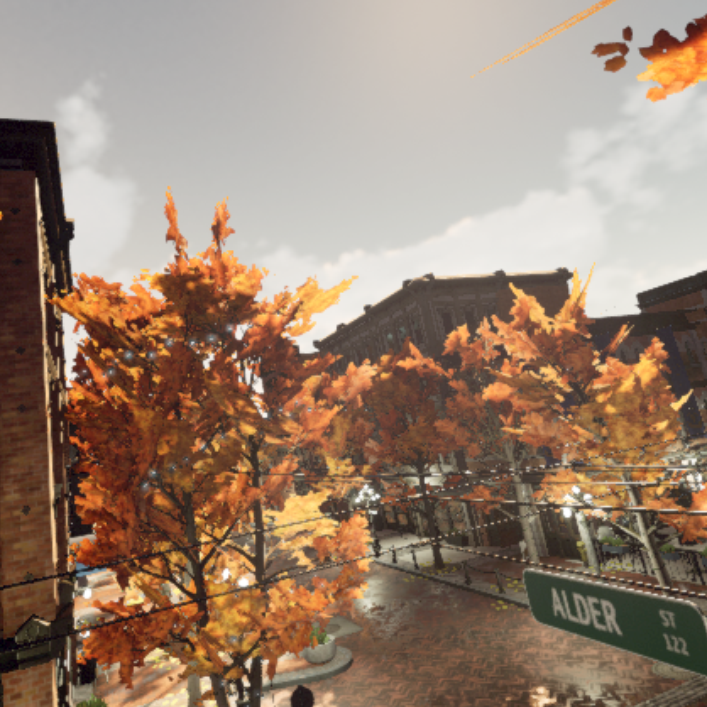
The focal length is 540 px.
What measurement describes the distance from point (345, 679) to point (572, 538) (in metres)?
12.5

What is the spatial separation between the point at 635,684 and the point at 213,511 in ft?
35.2

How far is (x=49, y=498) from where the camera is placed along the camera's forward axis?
32.1 ft

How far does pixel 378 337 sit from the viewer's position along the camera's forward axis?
35833 millimetres

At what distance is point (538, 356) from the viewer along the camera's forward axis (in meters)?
17.8

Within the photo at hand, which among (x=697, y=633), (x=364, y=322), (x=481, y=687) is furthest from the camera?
(x=364, y=322)

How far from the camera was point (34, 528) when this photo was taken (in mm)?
9599

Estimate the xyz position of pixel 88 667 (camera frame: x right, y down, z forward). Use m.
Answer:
(-8.81, 10.24, 17.88)

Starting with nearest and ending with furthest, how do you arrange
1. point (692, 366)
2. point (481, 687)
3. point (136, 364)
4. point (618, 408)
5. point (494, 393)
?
1. point (136, 364)
2. point (481, 687)
3. point (618, 408)
4. point (494, 393)
5. point (692, 366)

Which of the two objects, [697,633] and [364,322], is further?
[364,322]

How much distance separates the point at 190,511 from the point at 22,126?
877 centimetres

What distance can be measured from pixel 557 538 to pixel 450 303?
42.8 ft

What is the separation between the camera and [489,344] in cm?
2349

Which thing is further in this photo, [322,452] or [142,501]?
[322,452]

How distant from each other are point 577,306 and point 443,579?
1326cm

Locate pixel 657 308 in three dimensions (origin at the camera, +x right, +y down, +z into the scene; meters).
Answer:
(19.53, -3.17, 37.75)

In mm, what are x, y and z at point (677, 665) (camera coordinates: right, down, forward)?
(2274, 2203, 4384)

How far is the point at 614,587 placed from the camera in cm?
476

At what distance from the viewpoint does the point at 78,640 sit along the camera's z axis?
2278cm

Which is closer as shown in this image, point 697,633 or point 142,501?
point 697,633

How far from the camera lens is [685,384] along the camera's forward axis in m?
26.7

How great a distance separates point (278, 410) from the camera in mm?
10748

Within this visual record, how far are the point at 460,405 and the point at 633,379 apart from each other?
7.43m
